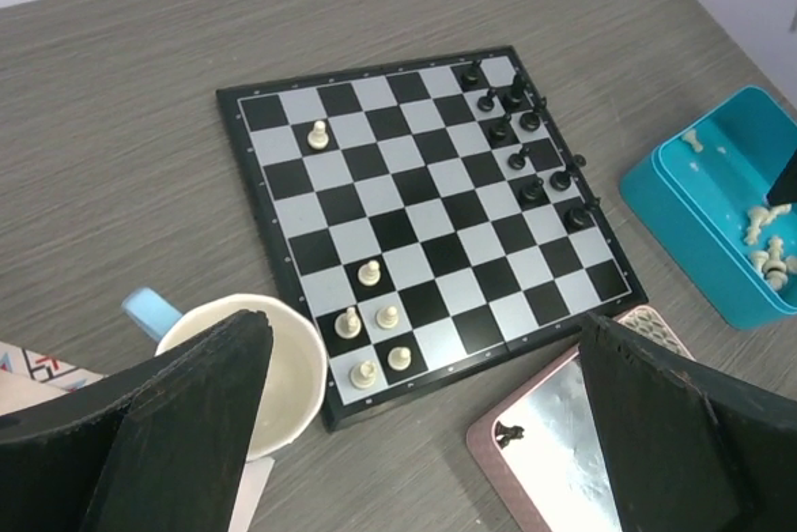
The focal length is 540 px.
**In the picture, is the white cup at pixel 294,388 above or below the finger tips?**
below

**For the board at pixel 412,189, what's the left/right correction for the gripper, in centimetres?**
1.4 to the left

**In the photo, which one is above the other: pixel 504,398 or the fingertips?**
the fingertips

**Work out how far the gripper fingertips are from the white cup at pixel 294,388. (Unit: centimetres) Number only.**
15.8

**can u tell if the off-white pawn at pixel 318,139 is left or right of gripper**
left

